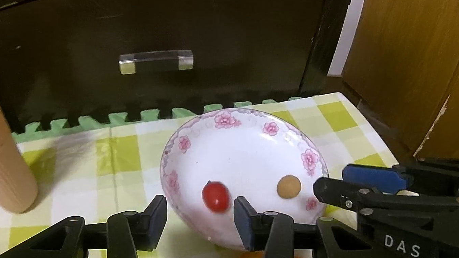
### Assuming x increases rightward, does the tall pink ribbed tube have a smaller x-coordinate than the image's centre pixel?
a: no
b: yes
b

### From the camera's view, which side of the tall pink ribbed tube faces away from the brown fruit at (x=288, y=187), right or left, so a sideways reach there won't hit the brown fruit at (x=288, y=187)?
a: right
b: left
b

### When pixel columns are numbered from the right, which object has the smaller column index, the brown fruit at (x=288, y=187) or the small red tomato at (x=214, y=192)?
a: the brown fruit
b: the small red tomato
a

